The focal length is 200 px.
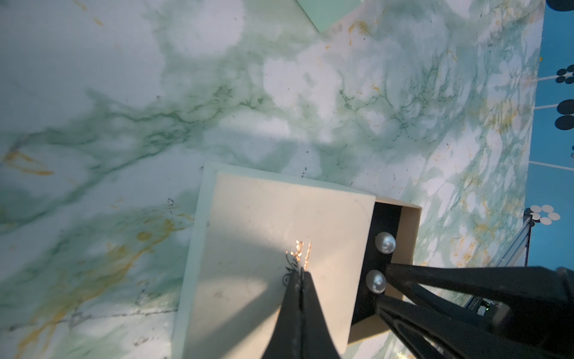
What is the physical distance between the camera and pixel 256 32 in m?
0.11

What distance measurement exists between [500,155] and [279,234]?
1.412 ft

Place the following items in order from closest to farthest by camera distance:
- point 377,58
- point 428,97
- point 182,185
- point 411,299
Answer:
point 182,185 < point 411,299 < point 377,58 < point 428,97

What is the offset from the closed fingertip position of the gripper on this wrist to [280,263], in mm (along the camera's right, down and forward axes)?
(-6, -12, -5)

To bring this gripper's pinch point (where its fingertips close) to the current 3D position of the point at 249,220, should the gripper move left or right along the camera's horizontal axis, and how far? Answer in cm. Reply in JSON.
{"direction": "left", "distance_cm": 1.8}

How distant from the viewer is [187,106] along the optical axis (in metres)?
0.10

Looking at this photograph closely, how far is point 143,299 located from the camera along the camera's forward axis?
0.10m

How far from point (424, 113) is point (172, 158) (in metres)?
0.22

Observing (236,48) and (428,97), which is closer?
(236,48)

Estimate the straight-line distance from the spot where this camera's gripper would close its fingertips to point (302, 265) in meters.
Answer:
0.009

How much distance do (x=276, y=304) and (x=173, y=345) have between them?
0.184 feet

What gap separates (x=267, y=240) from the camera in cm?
8.6

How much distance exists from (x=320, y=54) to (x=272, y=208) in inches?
3.91

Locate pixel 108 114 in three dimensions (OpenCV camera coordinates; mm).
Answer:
(-75, -22, 82)

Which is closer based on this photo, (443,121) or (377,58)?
(377,58)

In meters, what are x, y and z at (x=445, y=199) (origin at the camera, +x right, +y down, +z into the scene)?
(0.186, 0.031, 0.245)

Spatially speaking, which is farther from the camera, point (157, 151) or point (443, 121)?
point (443, 121)

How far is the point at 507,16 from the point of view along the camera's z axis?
0.922 feet

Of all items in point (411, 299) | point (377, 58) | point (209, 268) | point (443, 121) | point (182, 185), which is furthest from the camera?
point (443, 121)

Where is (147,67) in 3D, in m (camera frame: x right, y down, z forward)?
(-0.063, -0.042, 0.086)

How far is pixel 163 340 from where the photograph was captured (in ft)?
0.33

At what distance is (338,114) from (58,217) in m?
0.15

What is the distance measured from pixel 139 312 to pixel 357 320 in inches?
5.23

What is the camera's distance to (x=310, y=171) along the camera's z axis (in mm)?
137

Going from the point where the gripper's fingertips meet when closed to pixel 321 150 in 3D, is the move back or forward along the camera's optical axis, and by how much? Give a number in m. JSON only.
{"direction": "forward", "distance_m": 0.044}

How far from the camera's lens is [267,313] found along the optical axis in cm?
9.1

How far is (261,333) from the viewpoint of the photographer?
90mm
